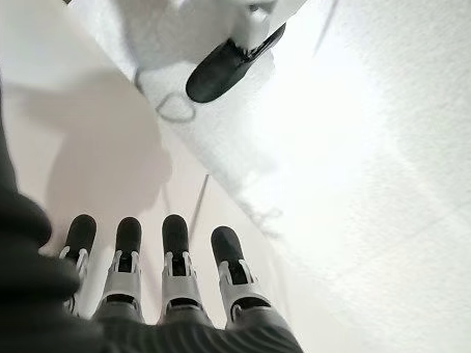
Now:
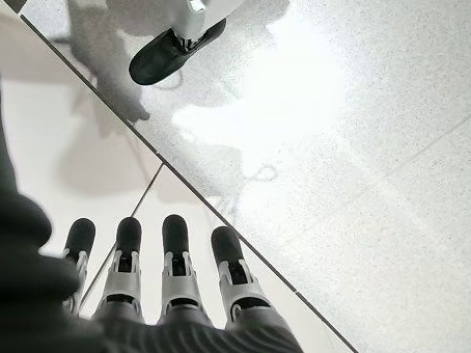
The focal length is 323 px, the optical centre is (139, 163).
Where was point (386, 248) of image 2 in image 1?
[452, 291]
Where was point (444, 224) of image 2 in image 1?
out of view
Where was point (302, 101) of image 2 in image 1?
[365, 118]
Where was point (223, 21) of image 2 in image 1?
[283, 27]
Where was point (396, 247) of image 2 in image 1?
[463, 291]
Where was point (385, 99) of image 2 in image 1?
[459, 122]
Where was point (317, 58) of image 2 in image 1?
[385, 73]
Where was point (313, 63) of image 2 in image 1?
[380, 78]
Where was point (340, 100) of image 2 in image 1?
[409, 120]
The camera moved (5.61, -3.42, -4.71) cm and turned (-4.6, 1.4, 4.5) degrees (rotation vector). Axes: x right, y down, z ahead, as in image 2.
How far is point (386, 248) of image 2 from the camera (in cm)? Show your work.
In image 1: (452, 291)
Lens distortion: too large to triangulate
Depth ≈ 63.9 cm
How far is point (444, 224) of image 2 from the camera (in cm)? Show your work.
In image 1: out of view, so can't triangulate
Depth ≈ 61.1 cm
